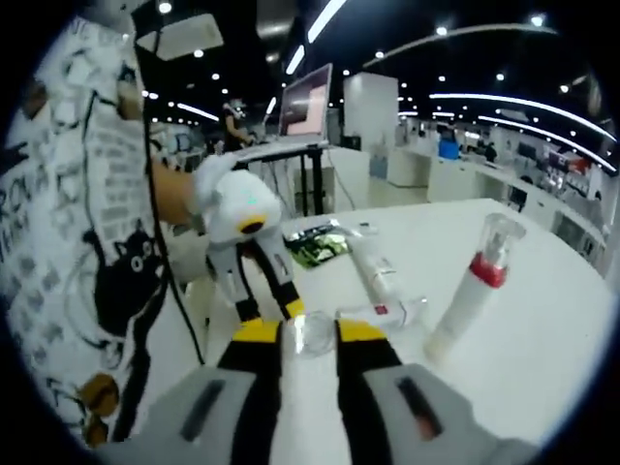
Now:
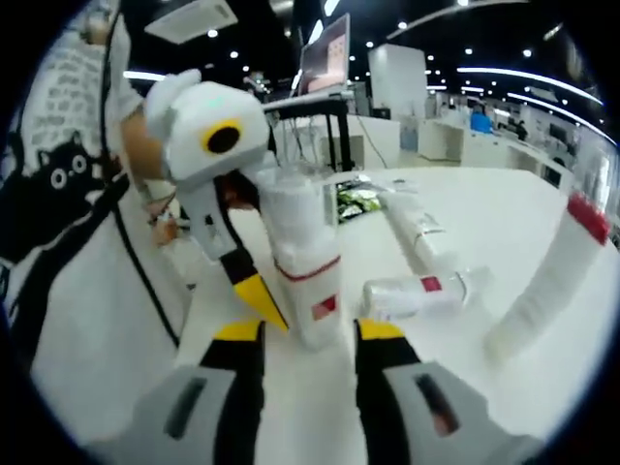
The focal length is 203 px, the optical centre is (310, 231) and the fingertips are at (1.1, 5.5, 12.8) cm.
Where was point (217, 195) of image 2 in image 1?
[238, 255]
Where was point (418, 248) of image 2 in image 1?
[375, 284]
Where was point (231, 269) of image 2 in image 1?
[241, 311]
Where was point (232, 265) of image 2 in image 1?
[243, 309]
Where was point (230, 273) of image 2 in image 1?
[240, 313]
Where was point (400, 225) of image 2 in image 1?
[362, 266]
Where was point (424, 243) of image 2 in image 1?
[379, 281]
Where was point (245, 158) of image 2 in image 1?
[261, 233]
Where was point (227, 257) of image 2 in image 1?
[241, 303]
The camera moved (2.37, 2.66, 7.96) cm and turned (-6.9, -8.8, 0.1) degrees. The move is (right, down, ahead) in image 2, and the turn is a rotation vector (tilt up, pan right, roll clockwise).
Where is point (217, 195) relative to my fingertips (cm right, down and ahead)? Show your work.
Match in image 1: (238, 255)
Lens distortion: small
Corrected for the turn = (238, 255) rotated by (6.9, 8.8, -0.1) degrees = (272, 230)
Parallax in x = 272 - 217 = 55 px
Pixels from centre = 272 - 310 = -38 px
Depth = (focal length * move right - pixels from centre * move ahead) / parallax = (203 * 2.37 - (-38) * 7.96) / 55 = (481.11 - (-302.48)) / 55 = 783.59 / 55 = 14.2 cm
Right of the camera: about -7.1 cm
Down from the camera: about -2.8 cm
Offset = (right, down, depth) - fingertips = (-7.1, -2.8, 14.2) - (1.1, 5.5, 12.8) = (-8.2, -8.3, 1.4) cm
Is that point where the fingertips would close? no
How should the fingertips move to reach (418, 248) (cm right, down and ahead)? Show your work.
Match in image 1: (375, 284)
Lens distortion: too large to triangulate
Estimated depth: about 18.4 cm
Right of the camera: about 11.0 cm
Down from the camera: about 1.8 cm
Offset = (right, down, depth) - fingertips = (11.0, 1.8, 18.4) - (1.1, 5.5, 12.8) = (9.9, -3.7, 5.6) cm
Is that point where the fingertips would close? no
